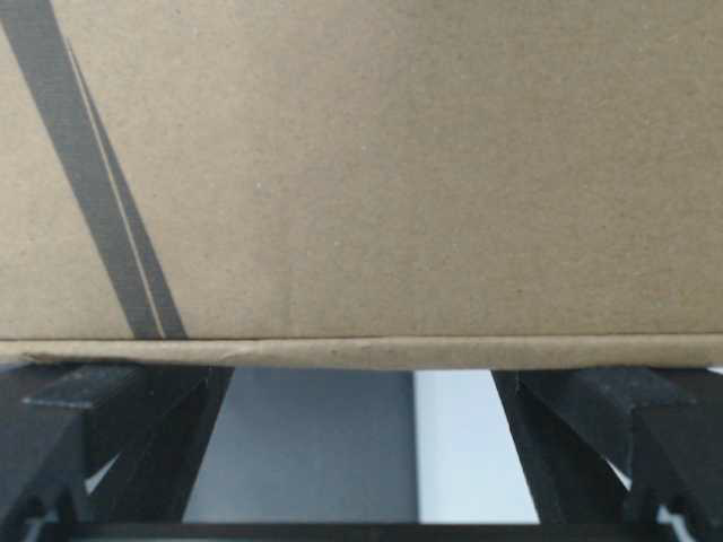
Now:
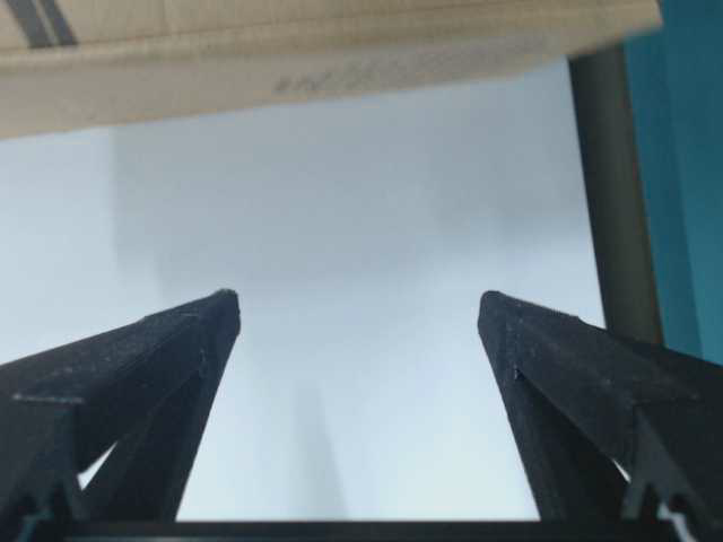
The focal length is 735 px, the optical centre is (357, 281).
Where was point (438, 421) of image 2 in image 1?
out of view
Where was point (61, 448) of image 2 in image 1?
on the gripper
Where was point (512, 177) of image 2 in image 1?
out of view
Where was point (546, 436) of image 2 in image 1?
on the gripper
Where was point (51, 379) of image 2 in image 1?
on the gripper
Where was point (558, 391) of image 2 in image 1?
on the gripper
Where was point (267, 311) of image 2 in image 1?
out of view
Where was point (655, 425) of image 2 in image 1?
on the gripper
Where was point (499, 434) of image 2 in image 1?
out of view
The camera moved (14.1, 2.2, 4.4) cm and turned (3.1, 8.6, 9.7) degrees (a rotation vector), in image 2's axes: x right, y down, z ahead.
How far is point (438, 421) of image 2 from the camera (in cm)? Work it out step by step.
In image 1: out of view, so can't triangulate
Depth by eye: about 24.4 cm
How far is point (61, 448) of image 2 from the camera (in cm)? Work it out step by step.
In image 1: it moves with the camera, so can't triangulate
Depth by eye: about 8.3 cm
